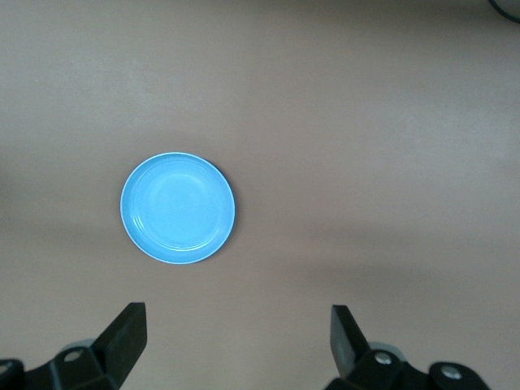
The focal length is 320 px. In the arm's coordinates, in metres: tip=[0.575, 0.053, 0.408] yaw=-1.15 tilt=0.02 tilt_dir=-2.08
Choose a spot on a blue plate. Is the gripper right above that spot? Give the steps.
Blue plate: pixel (177, 202)
Where the gripper would land: (251, 199)
Error right in the picture ≈ -0.131 m
Error up in the picture ≈ -0.003 m
Picture right, in the arm's axes = (cos(yaw), sin(yaw)) = (cos(-1.15), sin(-1.15)) = (0.408, -0.913)
Picture up, in the arm's axes = (-sin(yaw), cos(yaw)) = (0.913, 0.408)
Move = error right * picture right + error up * picture up = -0.131 * (0.408, -0.913) + (-0.003) * (0.913, 0.408) = (-0.056, 0.118) m
Goal = tip + move = (0.575, 0.053) + (-0.056, 0.118) = (0.519, 0.171) m
Length of the move = sqrt((-0.056)^2 + 0.118^2) = 0.131 m
Lined up (within 0.02 m)? 0.131 >= 0.02, so no
